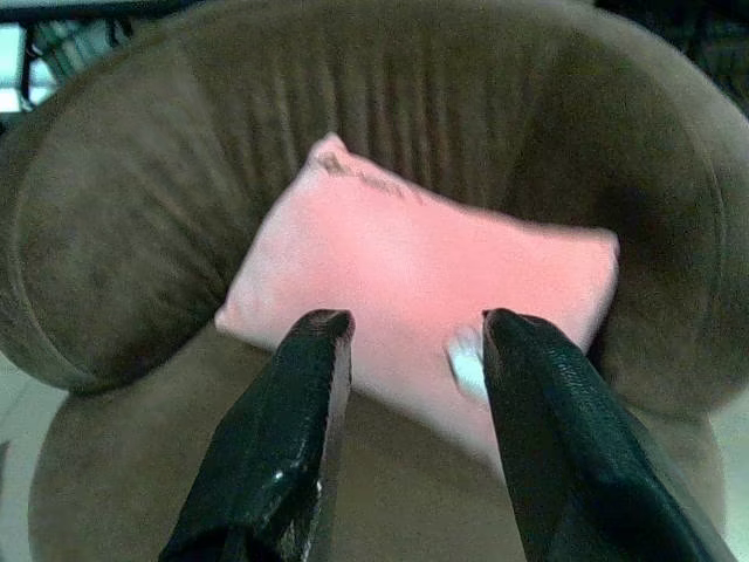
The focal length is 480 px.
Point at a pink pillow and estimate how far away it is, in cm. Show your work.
Location: (355, 239)
Edges: (370, 395), (464, 206)
Size in pixels = √((464 - 370)² + (395 - 206)²) = 211 px
Physical size ≈ 22.4 cm
Depth = focal length × physical size / size in pixels = 480 × 22.4 / 211 = 51.0 cm
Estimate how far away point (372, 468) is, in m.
0.47
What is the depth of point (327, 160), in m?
0.56
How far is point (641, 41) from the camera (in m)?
0.51
